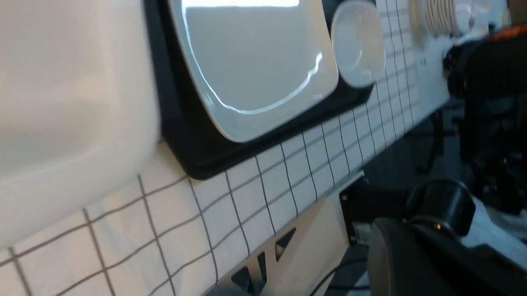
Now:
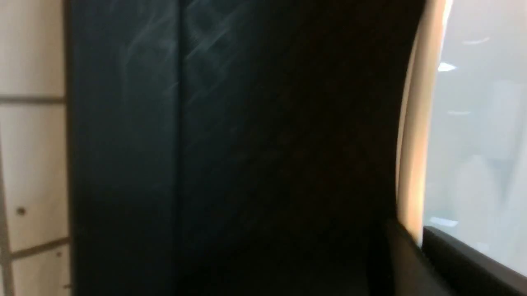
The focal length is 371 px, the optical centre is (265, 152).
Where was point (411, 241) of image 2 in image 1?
on the gripper
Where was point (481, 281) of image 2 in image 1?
on the gripper
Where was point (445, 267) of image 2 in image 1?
on the gripper
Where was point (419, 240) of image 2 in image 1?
on the gripper
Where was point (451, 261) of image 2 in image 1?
on the gripper
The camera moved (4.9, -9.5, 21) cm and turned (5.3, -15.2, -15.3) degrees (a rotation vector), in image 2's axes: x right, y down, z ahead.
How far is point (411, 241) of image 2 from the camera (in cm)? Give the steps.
Same point in image 1: it moves with the camera, so can't triangulate
Estimated depth: about 9.9 cm
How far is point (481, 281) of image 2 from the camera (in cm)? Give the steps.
Same point in image 1: it moves with the camera, so can't triangulate
Estimated depth: about 8.2 cm
